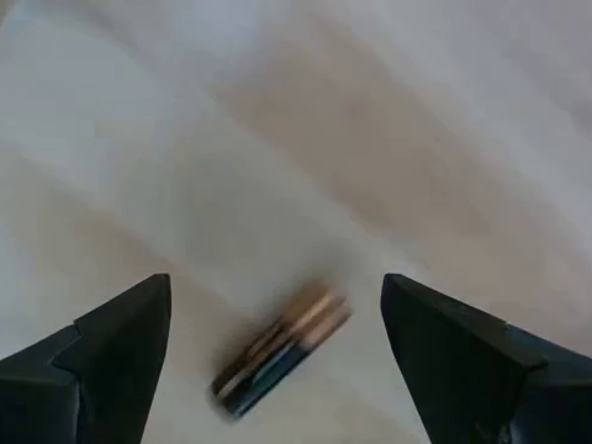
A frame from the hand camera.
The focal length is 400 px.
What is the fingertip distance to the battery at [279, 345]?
Approximately 2.1cm.
